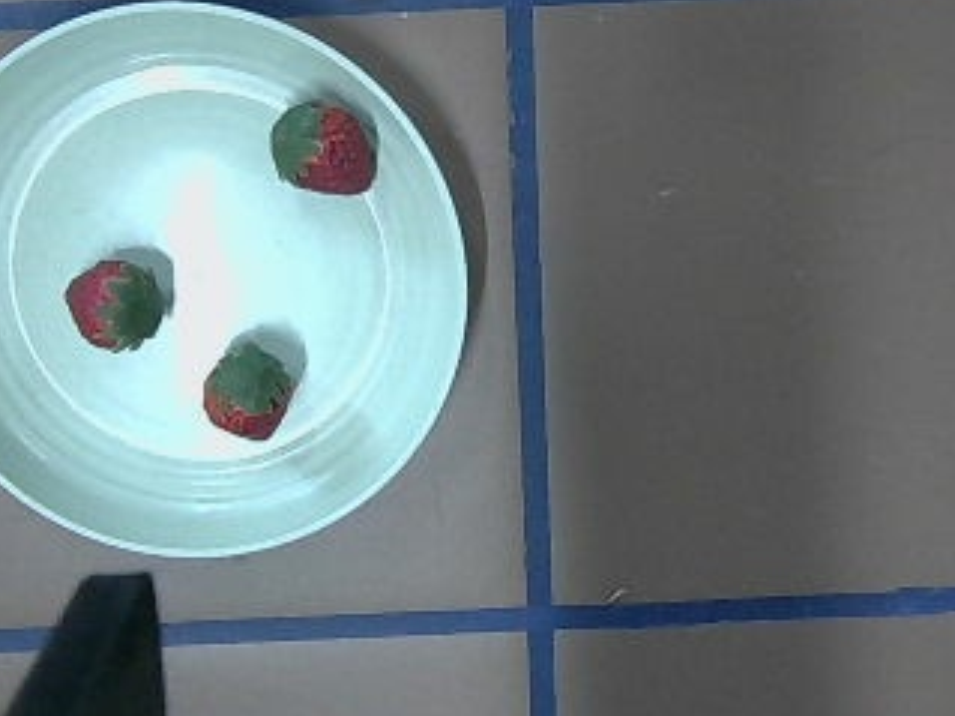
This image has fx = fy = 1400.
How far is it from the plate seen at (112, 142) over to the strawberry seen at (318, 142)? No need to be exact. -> approx. 8 centimeters
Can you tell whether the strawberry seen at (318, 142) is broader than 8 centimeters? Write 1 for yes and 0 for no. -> 0
